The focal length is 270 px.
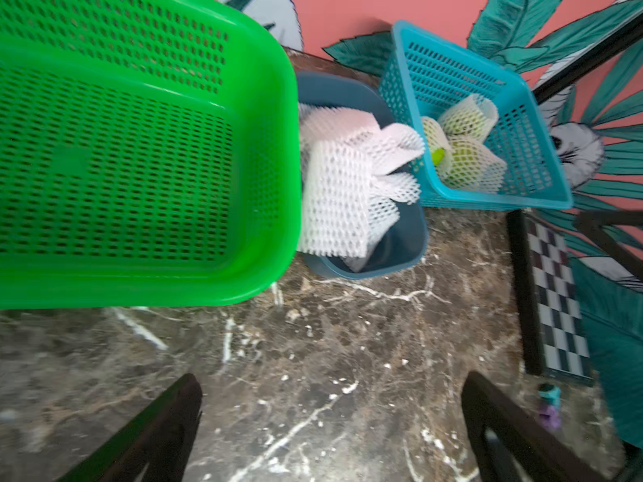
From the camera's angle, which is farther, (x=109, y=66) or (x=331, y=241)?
(x=109, y=66)

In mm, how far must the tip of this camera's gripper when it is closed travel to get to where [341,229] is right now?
172

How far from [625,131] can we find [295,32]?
66.8cm

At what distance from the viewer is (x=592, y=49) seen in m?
0.541

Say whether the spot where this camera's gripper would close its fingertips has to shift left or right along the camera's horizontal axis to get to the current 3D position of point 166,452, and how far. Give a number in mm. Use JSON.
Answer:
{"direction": "left", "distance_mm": 49}

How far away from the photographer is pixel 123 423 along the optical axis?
227mm

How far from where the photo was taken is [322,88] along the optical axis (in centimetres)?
35.0

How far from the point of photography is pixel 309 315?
315 millimetres

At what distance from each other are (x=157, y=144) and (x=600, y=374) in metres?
0.893

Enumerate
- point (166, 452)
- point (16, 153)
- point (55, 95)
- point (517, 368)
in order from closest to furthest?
1. point (166, 452)
2. point (16, 153)
3. point (55, 95)
4. point (517, 368)

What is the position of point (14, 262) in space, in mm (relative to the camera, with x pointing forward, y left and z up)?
(221, 243, -16)

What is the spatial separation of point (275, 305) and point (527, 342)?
432mm

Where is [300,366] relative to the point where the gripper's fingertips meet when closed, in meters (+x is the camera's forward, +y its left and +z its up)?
(0.199, 0.025, -0.078)

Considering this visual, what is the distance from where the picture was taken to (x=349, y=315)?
337 millimetres

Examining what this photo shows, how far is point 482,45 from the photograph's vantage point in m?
0.508

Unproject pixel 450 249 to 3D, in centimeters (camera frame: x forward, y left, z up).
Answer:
(44.7, -21.7, -1.3)

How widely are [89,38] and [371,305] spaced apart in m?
0.400

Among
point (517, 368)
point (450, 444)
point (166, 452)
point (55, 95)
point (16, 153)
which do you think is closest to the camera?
point (166, 452)

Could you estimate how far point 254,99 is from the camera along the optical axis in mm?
308

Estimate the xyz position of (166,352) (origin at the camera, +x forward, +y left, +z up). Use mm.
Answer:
(251, 139, -94)

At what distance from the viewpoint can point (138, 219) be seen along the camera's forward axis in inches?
10.45

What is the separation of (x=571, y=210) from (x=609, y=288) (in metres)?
0.168

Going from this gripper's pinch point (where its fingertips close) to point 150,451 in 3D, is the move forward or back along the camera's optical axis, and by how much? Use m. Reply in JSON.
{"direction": "back", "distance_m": 0.023}

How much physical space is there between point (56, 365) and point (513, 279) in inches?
24.82

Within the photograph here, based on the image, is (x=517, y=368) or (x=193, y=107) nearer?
(x=193, y=107)

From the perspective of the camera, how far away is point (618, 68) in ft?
1.723

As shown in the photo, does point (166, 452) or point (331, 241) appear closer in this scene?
point (166, 452)
